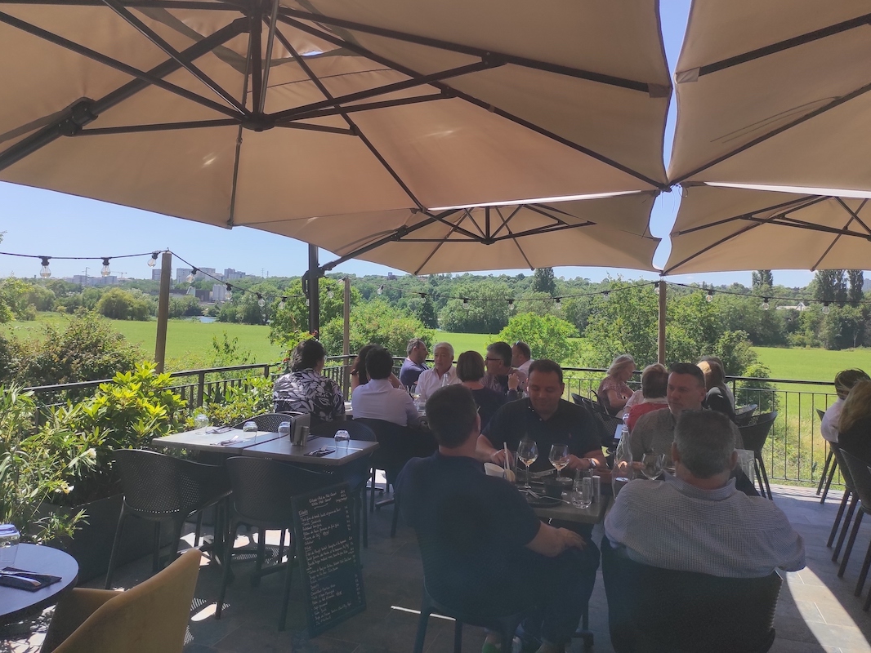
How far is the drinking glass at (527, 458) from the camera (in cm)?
289.7
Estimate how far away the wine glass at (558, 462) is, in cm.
294.0
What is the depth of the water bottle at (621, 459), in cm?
304.8
